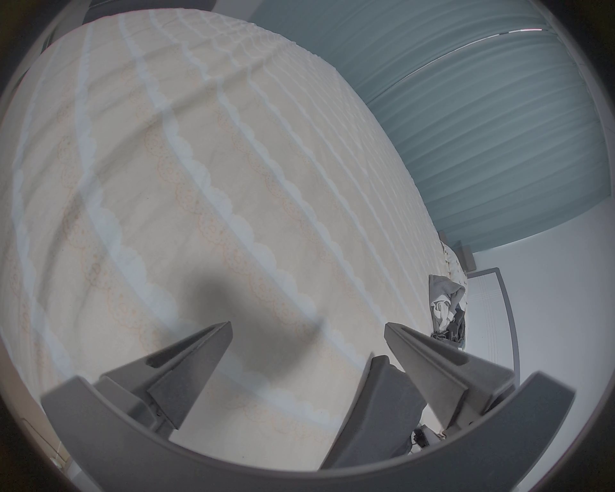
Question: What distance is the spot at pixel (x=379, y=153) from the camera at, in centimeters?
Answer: Close to 50.3 centimeters.

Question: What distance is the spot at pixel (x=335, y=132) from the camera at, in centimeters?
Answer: Close to 30.1 centimeters.

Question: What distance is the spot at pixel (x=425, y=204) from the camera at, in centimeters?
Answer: Close to 128.6 centimeters.

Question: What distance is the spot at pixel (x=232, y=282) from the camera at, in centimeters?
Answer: Close to 11.1 centimeters.

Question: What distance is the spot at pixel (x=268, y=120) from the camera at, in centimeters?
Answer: Close to 18.2 centimeters.

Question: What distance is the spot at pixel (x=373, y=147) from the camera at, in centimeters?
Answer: Close to 46.5 centimeters.

